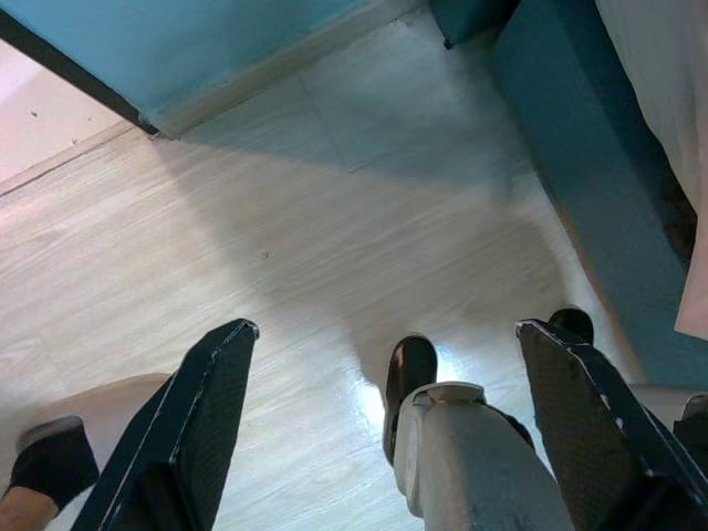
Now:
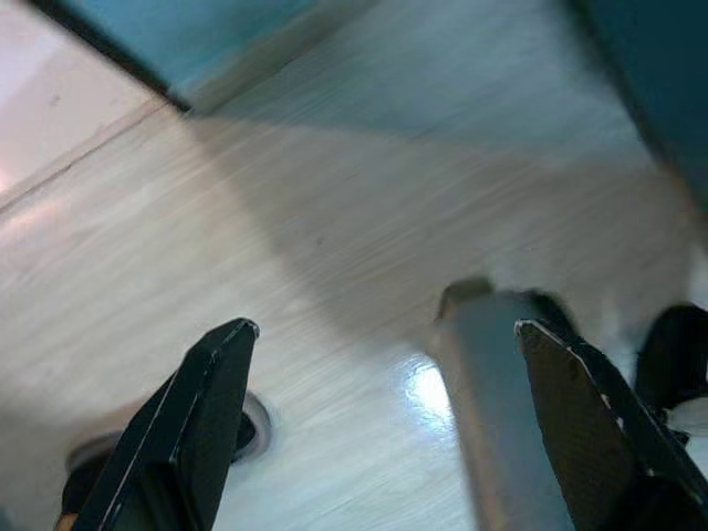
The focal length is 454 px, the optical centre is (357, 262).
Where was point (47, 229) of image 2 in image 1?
[16, 230]
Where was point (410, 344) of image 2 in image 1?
[342, 349]
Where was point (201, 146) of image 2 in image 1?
[166, 165]
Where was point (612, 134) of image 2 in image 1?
[517, 179]
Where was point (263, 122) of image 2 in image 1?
[223, 148]
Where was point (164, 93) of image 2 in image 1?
[133, 119]
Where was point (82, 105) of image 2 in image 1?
[58, 121]
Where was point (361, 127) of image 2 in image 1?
[308, 159]
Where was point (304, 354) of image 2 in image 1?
hidden
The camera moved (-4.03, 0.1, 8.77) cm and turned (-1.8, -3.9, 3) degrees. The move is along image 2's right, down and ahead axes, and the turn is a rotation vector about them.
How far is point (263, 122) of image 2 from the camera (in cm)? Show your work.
Same point in image 1: (223, 148)
Lens distortion: small
Corrected for the turn = (223, 148) rotated by (1.8, 3.9, -3) degrees = (249, 141)
Disparity in y = 141 − 122 = 19 px
Pixels from centre = 141 − 262 = -121 px
Depth = (focal length × move down − pixels from centre × move ahead) / disparity = (454 × 0.1 − (-121) × 8.77) / 19 = (45.4 − (-1061.17)) / 19 = 1106.57 / 19 = 58.2 cm
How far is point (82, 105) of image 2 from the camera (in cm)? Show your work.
Same point in image 1: (58, 121)
Lens distortion: small
Corrected for the turn = (58, 121) rotated by (1.8, 3.9, -3) degrees = (91, 126)
Disparity in y = 126 − 105 = 21 px
Pixels from centre = 126 − 262 = -136 px
Depth = (focal length × move down − pixels from centre × move ahead) / disparity = (454 × 0.1 − (-136) × 8.77) / 21 = (45.4 − (-1192.72)) / 21 = 1238.12 / 21 = 59.0 cm
